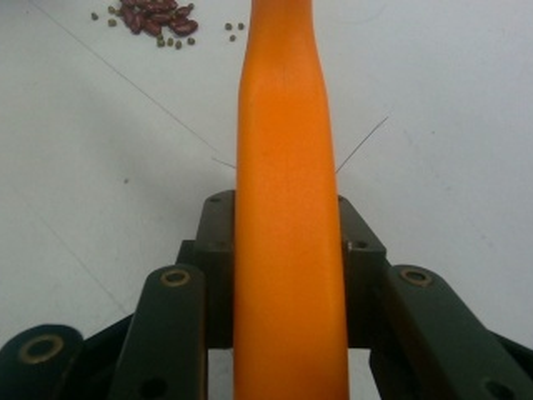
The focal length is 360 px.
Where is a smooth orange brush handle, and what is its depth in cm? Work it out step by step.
Position in the image: (288, 284)
Endpoints: (237, 200), (337, 200)
Size in the image = 337 − 237 = 100 px
Physical size ≈ 2.2 cm
Depth = focal length × physical size / size in the image = 360 × 2.2 / 100 = 7.9 cm
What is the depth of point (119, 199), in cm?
19.3
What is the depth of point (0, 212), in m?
0.188
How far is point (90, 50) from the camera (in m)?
0.239
